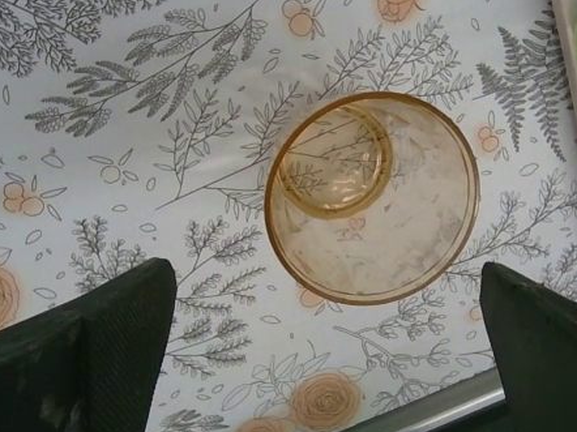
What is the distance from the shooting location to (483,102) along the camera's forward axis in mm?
242

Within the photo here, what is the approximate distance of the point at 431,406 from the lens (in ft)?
0.968

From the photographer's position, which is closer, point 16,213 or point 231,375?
point 16,213

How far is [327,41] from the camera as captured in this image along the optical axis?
0.225 meters

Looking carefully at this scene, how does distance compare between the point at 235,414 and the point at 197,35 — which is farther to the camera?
the point at 235,414

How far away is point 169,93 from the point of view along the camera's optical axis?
0.738ft

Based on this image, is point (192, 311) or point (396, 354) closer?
point (192, 311)

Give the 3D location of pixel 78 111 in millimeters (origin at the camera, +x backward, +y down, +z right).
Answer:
(-223, -45, -89)

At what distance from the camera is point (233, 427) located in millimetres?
281

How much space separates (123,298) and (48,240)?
14.3 centimetres

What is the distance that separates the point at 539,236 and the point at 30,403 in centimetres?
25.7

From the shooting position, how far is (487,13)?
0.229 meters

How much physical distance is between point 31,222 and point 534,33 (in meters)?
0.249

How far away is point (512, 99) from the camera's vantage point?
0.243 metres

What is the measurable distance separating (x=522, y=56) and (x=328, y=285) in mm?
151

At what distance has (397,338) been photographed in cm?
27.6

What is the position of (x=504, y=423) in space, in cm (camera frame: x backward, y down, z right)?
(-29.1, 12.1, 12.6)

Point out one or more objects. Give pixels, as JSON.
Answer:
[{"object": "amber glass", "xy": [372, 196]}]
